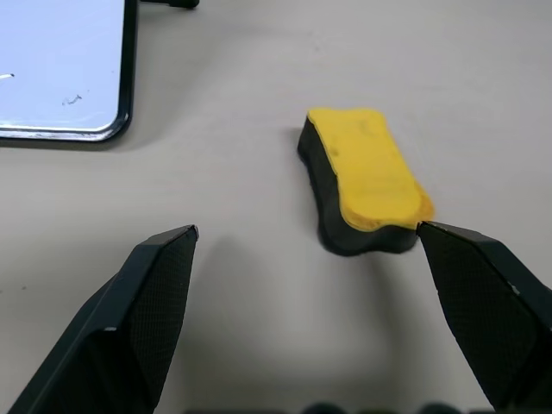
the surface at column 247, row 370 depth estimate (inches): 4
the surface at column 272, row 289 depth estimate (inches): 4
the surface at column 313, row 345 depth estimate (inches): 4
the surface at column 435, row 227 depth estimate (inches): 4
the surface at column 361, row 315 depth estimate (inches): 4
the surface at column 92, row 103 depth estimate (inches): 5
